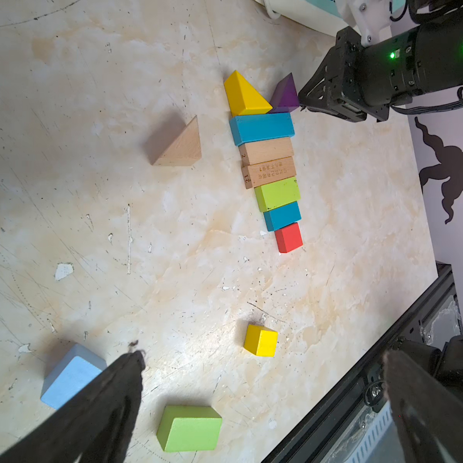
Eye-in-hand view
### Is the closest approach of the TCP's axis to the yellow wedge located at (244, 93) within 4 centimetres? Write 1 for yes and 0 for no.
0

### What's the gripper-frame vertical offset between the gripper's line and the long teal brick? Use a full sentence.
Seen from the wrist camera, the long teal brick sits off the gripper axis vertically, at 4.1 centimetres up.

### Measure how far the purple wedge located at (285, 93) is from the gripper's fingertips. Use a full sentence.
The separation between the fingertips and the purple wedge located at (285, 93) measures 30.9 centimetres.

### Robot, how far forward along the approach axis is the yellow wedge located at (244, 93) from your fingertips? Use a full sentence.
Moving straight along its axis, the tool tip reaches the level of the yellow wedge located at (244, 93) after 25.3 centimetres.

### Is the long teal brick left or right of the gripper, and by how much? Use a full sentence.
Measured left/right from the fingertips, the long teal brick sits 0.5 centimetres right.

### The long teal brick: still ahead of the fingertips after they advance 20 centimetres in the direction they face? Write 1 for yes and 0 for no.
1

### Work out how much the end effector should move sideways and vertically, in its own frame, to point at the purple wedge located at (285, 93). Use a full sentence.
To center the purple wedge located at (285, 93) on the tool axis, the gripper moves 3.5 centimetres right and 7.6 centimetres up.

